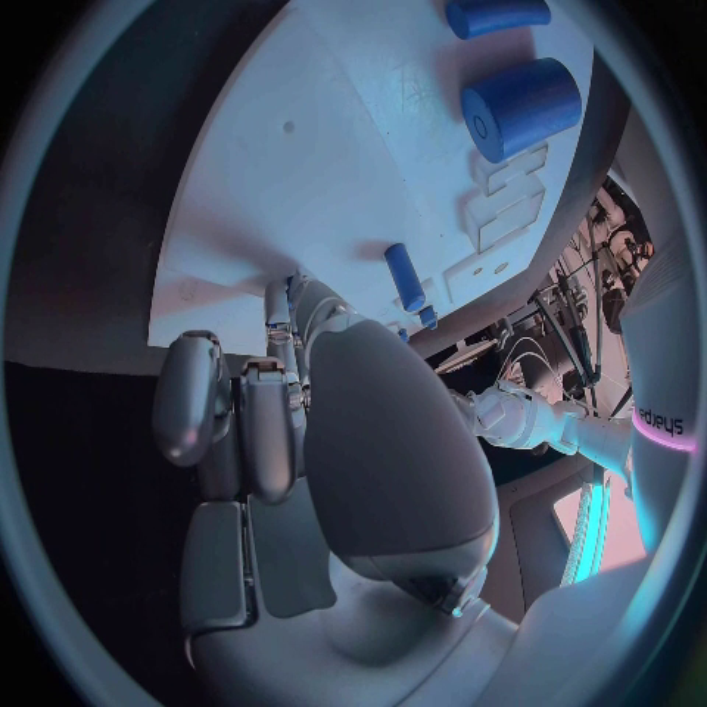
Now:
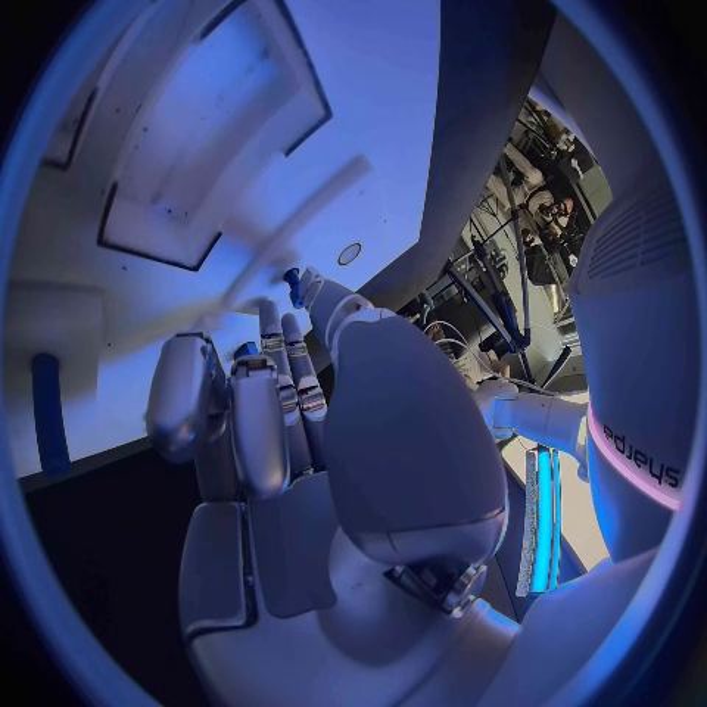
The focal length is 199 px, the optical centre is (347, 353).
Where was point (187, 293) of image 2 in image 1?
[441, 263]
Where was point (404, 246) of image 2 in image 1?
[518, 272]
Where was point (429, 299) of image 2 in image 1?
[509, 326]
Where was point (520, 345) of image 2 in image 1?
[591, 380]
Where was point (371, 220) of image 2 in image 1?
[514, 254]
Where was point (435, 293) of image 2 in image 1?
[515, 321]
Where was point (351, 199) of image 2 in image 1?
[514, 243]
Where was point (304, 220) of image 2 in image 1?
[497, 248]
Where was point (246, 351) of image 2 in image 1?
[430, 313]
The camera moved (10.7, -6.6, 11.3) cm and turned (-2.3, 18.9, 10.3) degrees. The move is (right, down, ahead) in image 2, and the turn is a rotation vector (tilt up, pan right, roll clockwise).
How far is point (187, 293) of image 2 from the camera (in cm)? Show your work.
In image 1: (441, 263)
Lens distortion: too large to triangulate
Estimated depth ≈ 8.8 cm
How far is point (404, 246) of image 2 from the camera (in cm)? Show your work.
In image 1: (518, 272)
Lens distortion: too large to triangulate
Estimated depth ≈ 22.5 cm
